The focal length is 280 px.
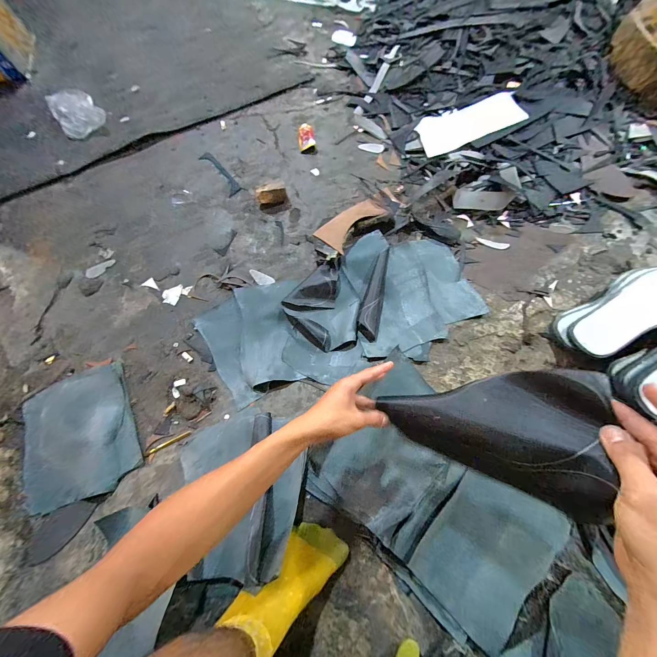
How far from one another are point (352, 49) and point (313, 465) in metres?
1.268

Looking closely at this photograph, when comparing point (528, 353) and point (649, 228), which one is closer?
point (528, 353)

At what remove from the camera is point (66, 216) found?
73.5cm

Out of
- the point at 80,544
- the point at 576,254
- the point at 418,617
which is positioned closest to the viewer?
the point at 418,617

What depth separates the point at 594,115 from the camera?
29.47 inches

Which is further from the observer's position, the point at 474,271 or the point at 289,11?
the point at 289,11

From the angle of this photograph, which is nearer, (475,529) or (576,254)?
(475,529)

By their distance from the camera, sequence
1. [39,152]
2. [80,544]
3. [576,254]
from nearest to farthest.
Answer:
[80,544] < [576,254] < [39,152]

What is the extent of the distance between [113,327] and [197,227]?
32.3 cm

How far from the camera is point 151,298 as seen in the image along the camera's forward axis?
2.263 ft

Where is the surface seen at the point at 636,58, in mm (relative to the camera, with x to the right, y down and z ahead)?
(807, -706, 735)

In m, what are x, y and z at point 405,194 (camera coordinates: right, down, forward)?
(0.212, -0.368, 0.772)

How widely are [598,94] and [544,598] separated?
1.160 meters

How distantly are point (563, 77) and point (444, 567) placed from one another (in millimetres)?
1202

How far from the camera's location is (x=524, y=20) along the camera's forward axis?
0.816 m

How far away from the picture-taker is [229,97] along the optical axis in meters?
0.889

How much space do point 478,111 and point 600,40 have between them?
36.4 cm

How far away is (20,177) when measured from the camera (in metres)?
0.809

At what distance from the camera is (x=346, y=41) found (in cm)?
96.2

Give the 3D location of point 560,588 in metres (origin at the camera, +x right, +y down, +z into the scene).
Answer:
(0.357, 0.401, 0.433)

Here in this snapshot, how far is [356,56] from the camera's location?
92.5 cm

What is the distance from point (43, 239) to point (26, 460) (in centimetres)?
53.2

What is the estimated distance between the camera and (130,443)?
0.574 m
